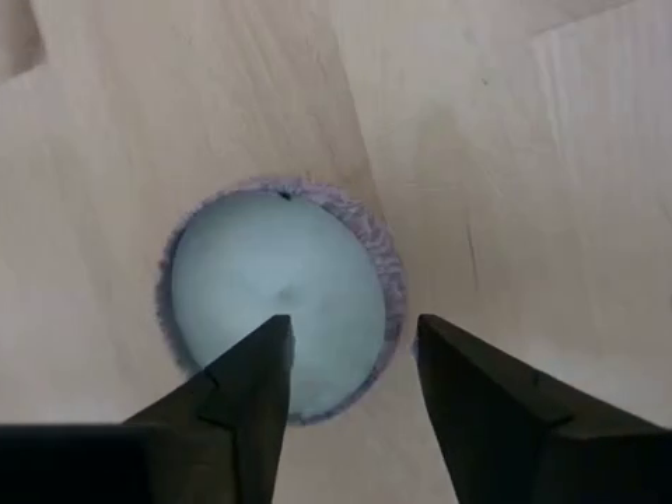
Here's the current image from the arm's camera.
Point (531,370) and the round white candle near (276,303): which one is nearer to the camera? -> point (531,370)
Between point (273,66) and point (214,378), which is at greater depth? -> point (273,66)
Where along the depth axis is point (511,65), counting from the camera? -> 11.9 centimeters
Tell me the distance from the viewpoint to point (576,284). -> 12.4 centimeters
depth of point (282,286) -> 11.8 centimeters
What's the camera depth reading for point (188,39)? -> 13.6 centimeters
